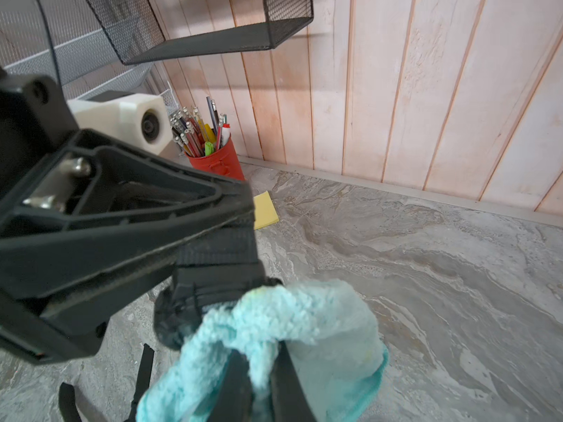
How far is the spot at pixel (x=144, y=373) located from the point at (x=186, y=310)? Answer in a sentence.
The vector from the spot at pixel (x=144, y=373) to the point at (x=186, y=310) has a length of 0.300 meters.
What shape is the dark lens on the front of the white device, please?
Round
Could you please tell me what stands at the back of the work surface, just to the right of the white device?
It is a red cup holding pens and pencils.
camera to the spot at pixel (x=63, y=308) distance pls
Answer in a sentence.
The z-distance from the camera to the spot at pixel (x=63, y=308) is 0.075 meters.
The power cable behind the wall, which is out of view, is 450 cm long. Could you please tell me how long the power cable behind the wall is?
450 cm
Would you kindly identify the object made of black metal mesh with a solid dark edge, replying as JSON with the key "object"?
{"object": "mesh shelf"}
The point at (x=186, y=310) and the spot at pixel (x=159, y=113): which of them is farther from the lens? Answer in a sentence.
Of the point at (x=186, y=310) and the spot at pixel (x=159, y=113), the one farther from the camera is the spot at pixel (x=159, y=113).
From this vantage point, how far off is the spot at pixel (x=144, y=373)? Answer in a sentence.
From the viewpoint of this photo, the spot at pixel (x=144, y=373) is 0.291 meters away.
